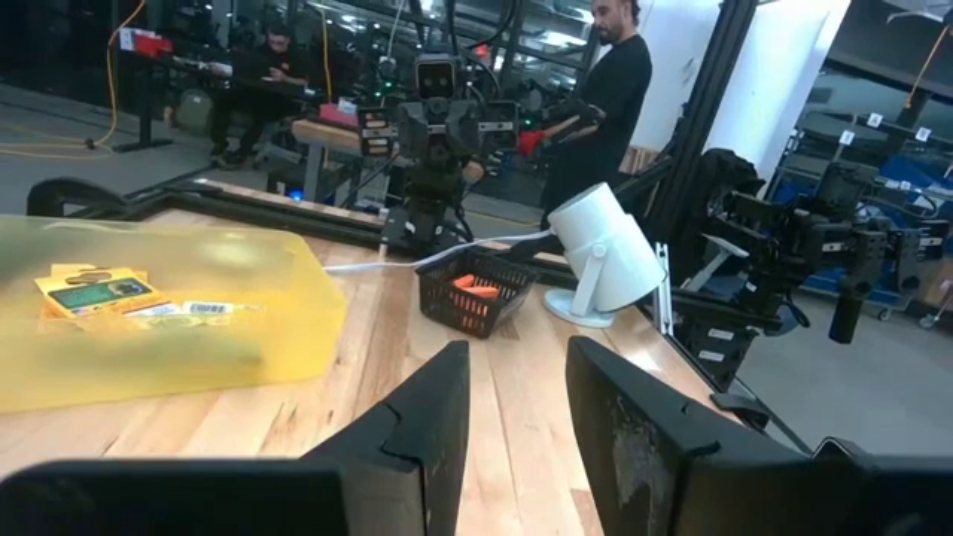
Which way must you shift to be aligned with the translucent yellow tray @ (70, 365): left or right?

left

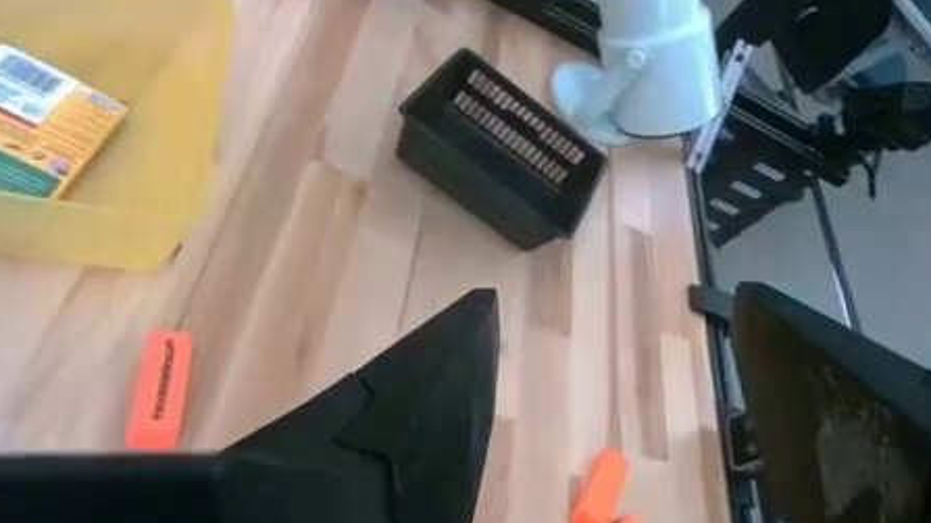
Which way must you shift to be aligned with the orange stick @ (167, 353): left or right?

left

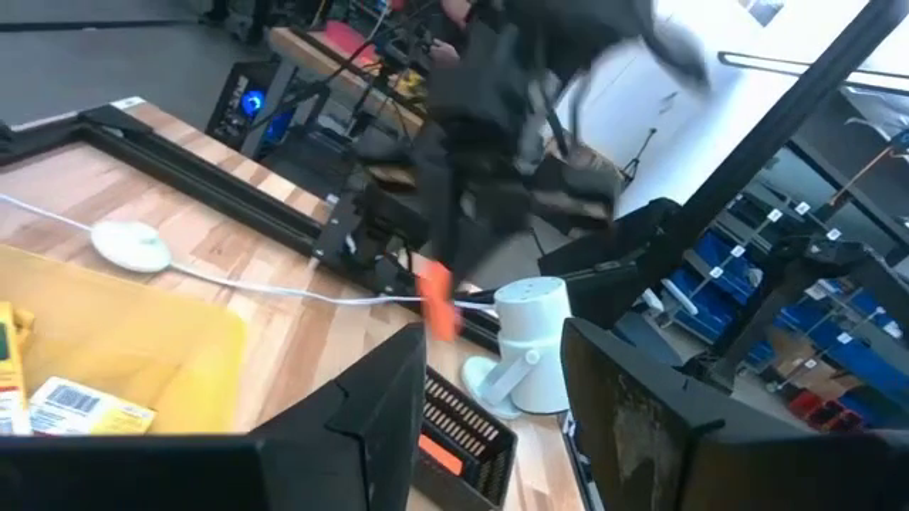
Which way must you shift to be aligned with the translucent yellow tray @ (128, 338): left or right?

left

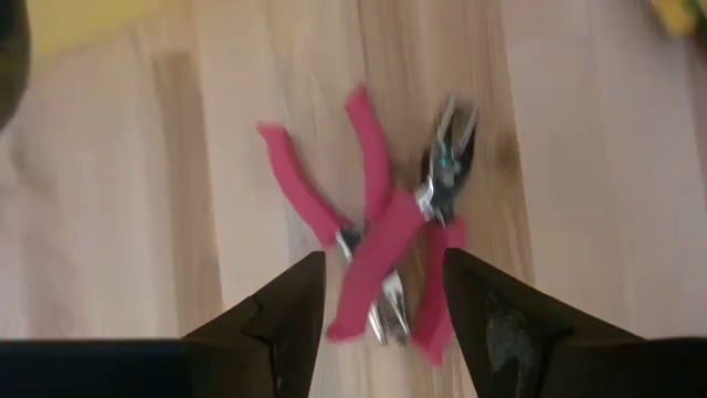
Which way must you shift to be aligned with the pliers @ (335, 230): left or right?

left

